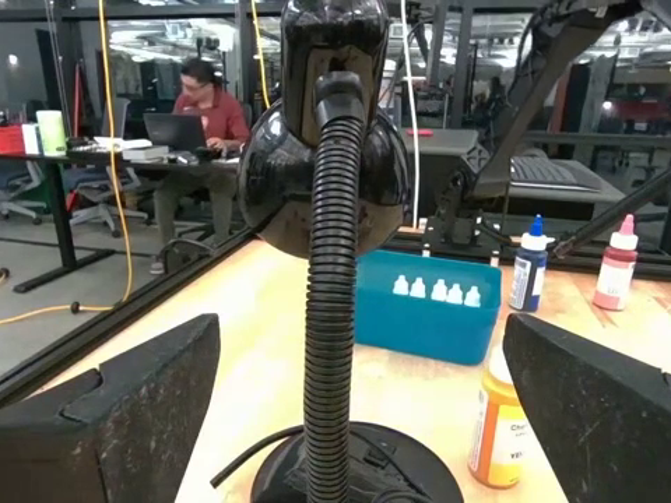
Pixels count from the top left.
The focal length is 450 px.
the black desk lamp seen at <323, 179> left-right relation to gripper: left
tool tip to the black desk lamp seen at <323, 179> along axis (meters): 0.100
